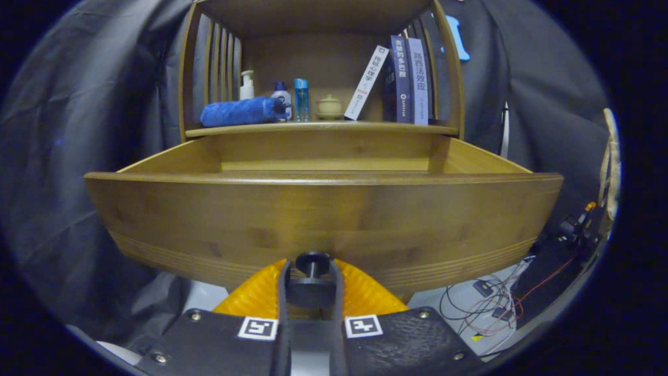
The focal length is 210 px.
Distance between the spot at (170, 312) and the round knob @ (312, 260) please
Use millimetres. Leave out the unit. Answer: 847
Does the round knob @ (312, 260) appear deeper in the image than the spot at (157, 140)? Answer yes or no. Answer: No.
For this image, determine the depth of the spot at (403, 228). Use millimetres. Leave out the unit. Answer: 148
Tell me the distance from the camera to the spot at (474, 178). Use millimetres. Leave out the unit. Answer: 139
How much distance separates the camera from the spot at (170, 312)? Use millimetres. Leave out the unit. Answer: 496
Farther one, the spot at (457, 89) or the spot at (413, 104)? Answer: spot at (413, 104)
How far does the camera sit from the spot at (327, 138)? Use millimetres. Leave out the unit. Answer: 423
In the actual world, the spot at (457, 89) is how far from the spot at (474, 178)? Use millimetres. Leave out the unit. Answer: 302
